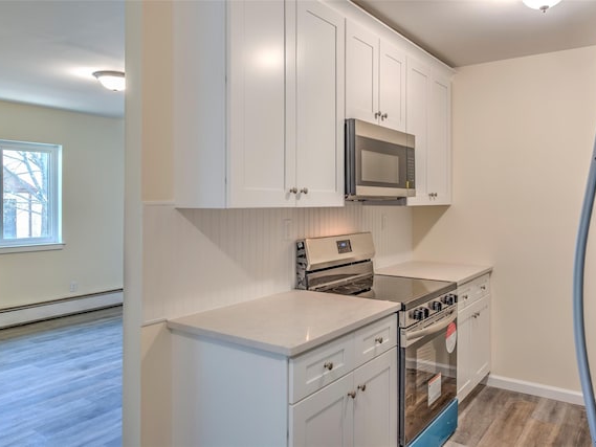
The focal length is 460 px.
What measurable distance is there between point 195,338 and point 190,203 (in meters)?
0.54

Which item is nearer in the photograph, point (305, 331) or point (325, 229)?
point (305, 331)

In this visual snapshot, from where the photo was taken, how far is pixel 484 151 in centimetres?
357

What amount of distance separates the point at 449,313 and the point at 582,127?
1667 millimetres

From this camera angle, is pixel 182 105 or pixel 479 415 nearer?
pixel 182 105

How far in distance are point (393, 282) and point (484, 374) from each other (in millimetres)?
1218

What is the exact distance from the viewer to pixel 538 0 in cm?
229

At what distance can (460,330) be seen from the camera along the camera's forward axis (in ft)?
9.63

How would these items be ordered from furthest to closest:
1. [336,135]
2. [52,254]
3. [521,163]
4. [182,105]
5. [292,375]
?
[52,254] → [521,163] → [336,135] → [182,105] → [292,375]

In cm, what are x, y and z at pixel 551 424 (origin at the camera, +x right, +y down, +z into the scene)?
(158, 126, 293)

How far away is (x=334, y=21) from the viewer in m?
2.27

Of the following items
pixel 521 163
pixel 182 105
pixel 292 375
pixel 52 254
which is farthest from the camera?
pixel 52 254

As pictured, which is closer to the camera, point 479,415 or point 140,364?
point 140,364

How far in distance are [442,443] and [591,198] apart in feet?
6.98

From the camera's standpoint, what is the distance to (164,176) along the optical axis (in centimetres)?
189

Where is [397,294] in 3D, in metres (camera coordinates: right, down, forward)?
(0.52, 0.37, 2.43)

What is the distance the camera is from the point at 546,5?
2338mm

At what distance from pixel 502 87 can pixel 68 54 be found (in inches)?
128

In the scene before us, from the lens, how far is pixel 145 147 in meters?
1.81

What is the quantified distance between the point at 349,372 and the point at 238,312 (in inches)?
21.2

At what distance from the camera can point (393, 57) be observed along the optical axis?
110 inches

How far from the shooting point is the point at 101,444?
2.56 m

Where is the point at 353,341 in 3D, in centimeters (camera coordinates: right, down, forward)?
(23, 48, 189)
